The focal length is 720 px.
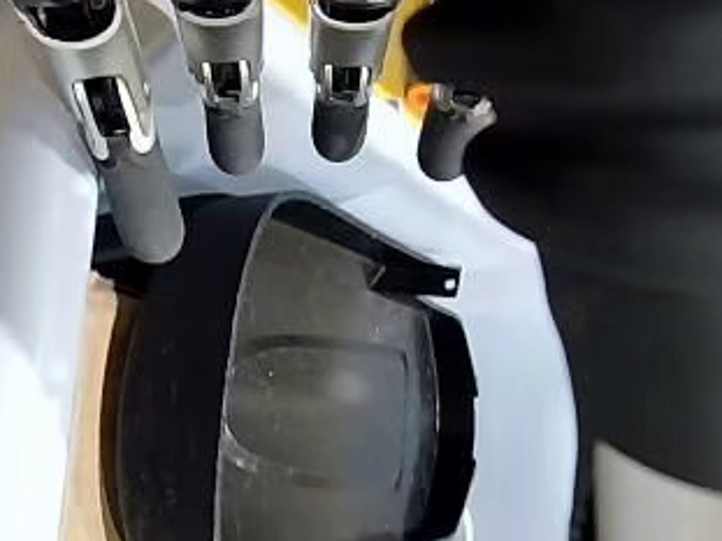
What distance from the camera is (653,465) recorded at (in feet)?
0.216

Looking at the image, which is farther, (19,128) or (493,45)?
(19,128)

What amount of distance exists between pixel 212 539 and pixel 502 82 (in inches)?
6.32

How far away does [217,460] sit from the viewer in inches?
7.38

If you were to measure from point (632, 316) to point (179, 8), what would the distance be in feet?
0.308

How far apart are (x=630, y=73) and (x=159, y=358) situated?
172mm

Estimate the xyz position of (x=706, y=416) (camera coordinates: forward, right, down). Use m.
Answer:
(0.061, 0.027, 0.012)

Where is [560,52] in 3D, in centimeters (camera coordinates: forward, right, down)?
(5.5, 1.4, -1.6)

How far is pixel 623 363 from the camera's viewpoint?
0.211ft

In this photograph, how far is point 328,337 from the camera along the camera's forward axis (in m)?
0.324

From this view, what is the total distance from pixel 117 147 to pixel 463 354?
32.3 centimetres

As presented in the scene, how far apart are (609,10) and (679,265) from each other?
0.061 feet

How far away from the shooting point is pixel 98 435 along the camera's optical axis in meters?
0.208

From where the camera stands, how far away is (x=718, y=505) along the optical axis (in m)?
0.063

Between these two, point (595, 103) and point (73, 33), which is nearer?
point (595, 103)

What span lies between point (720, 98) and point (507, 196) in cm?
1.9

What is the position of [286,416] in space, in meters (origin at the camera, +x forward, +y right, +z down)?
(0.297, -0.031, 0.061)

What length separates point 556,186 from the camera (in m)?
0.061

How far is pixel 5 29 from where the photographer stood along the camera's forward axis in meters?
0.120

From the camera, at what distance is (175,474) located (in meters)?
0.194
